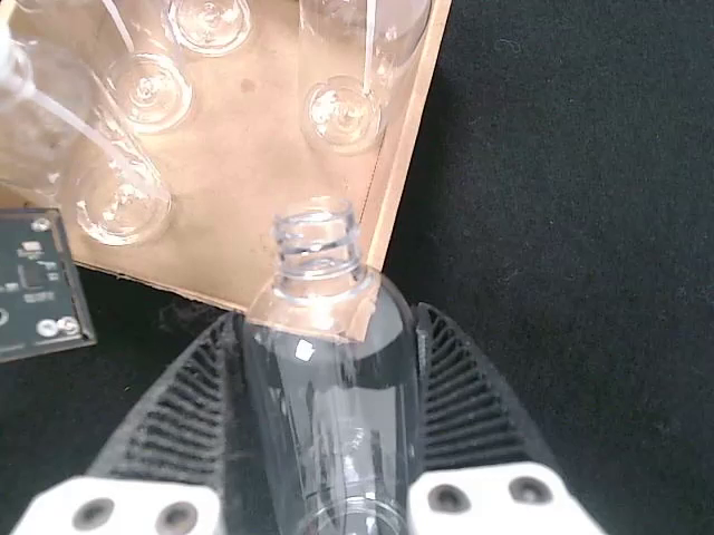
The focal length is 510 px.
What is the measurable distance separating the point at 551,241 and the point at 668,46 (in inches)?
5.11

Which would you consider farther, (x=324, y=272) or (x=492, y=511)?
(x=324, y=272)

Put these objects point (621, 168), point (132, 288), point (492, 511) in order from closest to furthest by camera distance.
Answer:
point (492, 511) < point (132, 288) < point (621, 168)

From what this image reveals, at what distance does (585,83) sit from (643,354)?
5.42 inches

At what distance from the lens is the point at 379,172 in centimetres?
21.8

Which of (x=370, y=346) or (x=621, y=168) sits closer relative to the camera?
(x=370, y=346)

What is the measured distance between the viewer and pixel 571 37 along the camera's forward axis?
0.864 ft

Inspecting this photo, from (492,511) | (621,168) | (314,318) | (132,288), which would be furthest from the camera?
(621,168)

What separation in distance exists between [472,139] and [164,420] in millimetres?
201

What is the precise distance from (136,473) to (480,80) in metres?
0.23

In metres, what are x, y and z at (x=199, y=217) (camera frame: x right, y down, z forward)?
(-0.068, -0.020, 0.227)

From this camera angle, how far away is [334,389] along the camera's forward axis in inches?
4.58

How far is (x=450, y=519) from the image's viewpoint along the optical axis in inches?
2.98

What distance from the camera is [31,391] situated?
0.21 meters

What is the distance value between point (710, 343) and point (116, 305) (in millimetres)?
273

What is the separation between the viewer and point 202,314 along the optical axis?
22.0cm

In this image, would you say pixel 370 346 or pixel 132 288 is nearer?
pixel 370 346

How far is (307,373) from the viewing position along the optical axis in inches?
4.56

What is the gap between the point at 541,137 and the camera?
0.25 metres

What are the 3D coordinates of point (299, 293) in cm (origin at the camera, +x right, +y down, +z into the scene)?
(-1.2, 0.7, 11.8)

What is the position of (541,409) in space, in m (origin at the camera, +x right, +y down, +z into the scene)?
(0.085, 0.066, 0.228)

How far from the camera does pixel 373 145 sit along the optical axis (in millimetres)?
241

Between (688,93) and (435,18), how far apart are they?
0.16 metres
